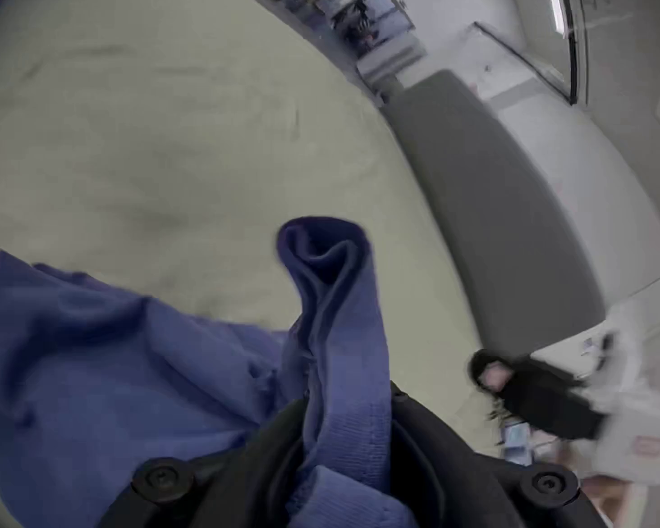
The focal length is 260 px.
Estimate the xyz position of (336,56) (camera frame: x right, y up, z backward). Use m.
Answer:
(-0.013, 4.396, -4.273)

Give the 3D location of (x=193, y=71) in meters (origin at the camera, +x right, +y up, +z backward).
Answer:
(-0.196, 0.262, -0.258)

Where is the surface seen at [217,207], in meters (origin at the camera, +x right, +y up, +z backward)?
(-0.109, 0.054, -0.230)

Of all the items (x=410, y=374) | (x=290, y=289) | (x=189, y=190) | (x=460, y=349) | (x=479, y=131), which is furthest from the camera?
(x=479, y=131)

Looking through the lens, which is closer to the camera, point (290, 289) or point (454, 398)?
point (290, 289)

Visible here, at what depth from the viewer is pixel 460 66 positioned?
5.751 m

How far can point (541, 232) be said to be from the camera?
2.263 feet

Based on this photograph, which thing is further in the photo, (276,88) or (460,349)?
(460,349)

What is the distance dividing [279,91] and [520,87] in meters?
8.847

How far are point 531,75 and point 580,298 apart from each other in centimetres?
877.1

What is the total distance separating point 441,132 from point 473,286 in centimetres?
73.5

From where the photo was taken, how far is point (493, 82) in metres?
5.466

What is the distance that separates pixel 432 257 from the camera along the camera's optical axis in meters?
0.733

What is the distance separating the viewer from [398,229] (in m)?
0.603

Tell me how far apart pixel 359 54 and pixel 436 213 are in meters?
7.776

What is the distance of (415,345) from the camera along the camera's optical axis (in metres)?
0.428

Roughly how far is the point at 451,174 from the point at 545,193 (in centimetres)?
40.5

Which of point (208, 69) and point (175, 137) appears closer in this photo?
point (175, 137)

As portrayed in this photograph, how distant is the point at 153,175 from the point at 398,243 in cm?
49.3

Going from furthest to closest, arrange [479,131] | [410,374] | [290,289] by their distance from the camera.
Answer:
[479,131] → [410,374] → [290,289]

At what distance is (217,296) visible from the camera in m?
0.196

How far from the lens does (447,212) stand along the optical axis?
0.955m

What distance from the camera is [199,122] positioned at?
0.244m
